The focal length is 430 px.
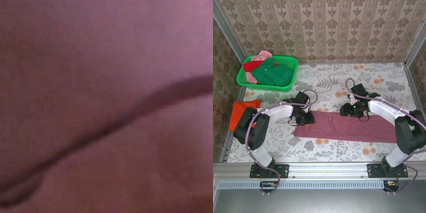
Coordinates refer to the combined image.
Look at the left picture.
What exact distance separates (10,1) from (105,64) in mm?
19

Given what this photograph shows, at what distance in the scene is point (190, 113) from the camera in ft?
0.275

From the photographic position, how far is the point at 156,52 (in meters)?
0.080

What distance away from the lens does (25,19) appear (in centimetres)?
7.6

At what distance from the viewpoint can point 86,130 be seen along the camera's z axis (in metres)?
0.082

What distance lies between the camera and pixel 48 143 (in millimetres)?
81

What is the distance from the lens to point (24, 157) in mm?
81

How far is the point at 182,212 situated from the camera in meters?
0.086

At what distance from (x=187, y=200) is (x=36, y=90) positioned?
1.43 inches

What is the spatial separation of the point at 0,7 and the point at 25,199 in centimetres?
3.4

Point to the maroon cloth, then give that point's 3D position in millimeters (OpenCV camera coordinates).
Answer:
(182, 69), at (15, -7, 82)

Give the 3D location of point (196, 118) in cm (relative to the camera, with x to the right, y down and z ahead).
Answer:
(1.8, 0.2, 8.4)

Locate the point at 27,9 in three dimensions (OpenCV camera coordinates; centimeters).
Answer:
(-1.3, -1.6, 7.5)

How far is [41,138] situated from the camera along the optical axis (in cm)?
8.1
